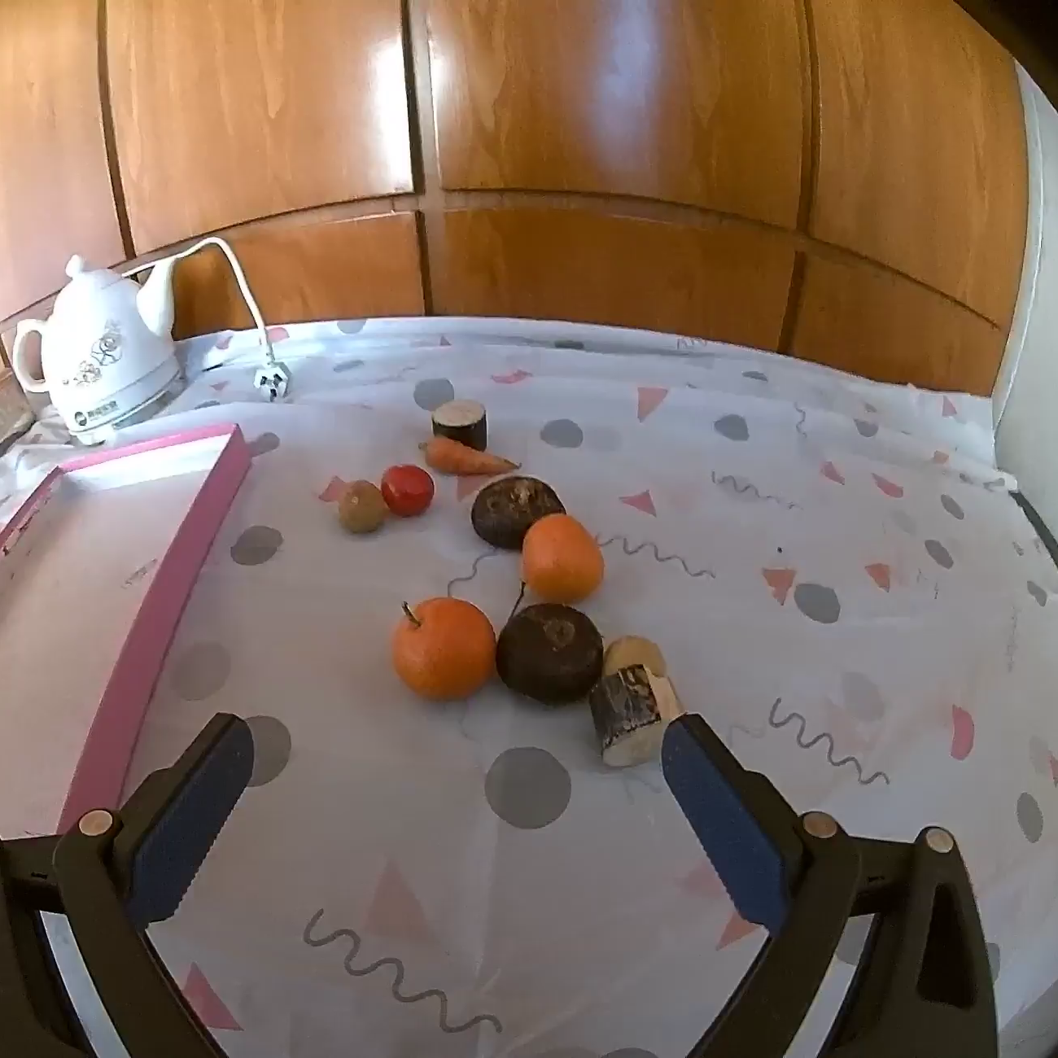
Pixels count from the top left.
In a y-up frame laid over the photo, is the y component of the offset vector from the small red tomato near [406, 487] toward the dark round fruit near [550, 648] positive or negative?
Negative

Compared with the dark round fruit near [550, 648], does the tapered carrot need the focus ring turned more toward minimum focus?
No

